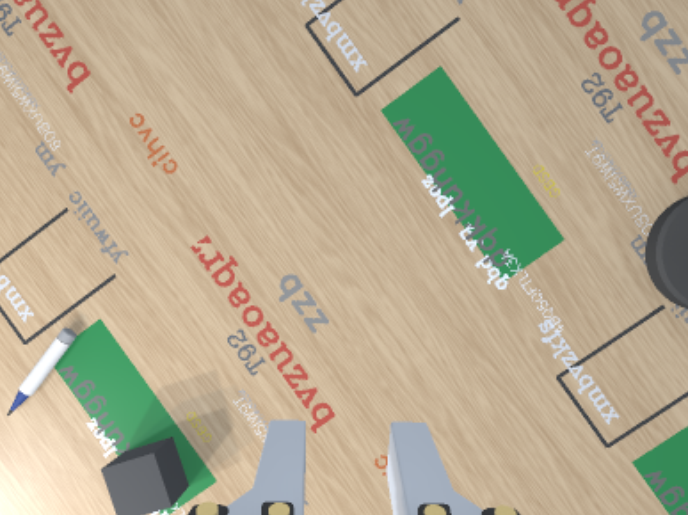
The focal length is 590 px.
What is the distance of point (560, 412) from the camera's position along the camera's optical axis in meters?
0.455

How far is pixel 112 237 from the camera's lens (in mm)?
473

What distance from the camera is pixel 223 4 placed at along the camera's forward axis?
0.473 metres

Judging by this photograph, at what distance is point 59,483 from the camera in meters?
0.470

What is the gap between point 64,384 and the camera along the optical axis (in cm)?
47.1

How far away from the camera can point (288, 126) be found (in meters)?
0.469

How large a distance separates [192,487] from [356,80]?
0.351 metres

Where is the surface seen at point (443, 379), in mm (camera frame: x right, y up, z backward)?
(78, -97, -459)

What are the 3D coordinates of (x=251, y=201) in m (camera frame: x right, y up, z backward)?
(-0.074, 0.043, -0.469)

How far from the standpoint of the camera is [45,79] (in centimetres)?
47.8

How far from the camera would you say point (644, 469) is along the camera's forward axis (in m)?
0.451
